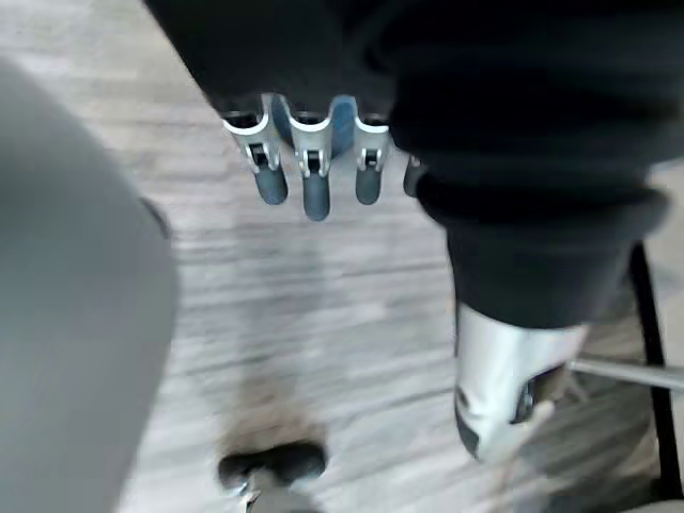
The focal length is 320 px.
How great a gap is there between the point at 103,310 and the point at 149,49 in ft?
2.302

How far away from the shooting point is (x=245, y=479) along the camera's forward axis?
0.537 meters

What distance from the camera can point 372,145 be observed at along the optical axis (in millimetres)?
146

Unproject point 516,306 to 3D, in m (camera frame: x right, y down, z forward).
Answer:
(0.034, 0.008, 0.067)

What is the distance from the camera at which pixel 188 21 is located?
0.217ft

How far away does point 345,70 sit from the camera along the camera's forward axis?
0.062m

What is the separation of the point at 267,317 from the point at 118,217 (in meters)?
0.515

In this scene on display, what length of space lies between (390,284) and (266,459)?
402 mm

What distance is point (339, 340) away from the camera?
649mm

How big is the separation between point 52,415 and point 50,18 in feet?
2.550

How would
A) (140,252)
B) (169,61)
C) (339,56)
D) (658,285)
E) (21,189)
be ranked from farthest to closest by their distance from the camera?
(658,285) → (169,61) → (140,252) → (21,189) → (339,56)

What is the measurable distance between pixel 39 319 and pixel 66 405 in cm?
2.3

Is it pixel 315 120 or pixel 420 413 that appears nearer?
pixel 315 120

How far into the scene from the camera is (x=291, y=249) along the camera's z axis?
2.085 ft

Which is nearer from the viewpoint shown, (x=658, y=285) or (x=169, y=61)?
(x=169, y=61)

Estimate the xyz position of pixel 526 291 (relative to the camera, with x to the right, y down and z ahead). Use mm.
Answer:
(34, 5, 63)

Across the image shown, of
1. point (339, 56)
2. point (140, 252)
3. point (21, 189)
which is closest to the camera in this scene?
point (339, 56)

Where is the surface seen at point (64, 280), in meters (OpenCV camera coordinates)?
(-0.076, 0.004, 0.087)

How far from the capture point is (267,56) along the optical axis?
0.219 feet

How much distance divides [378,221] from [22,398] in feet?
2.193

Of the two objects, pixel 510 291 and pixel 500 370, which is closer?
pixel 510 291

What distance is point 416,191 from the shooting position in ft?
0.240

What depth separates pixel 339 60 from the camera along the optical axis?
61 millimetres
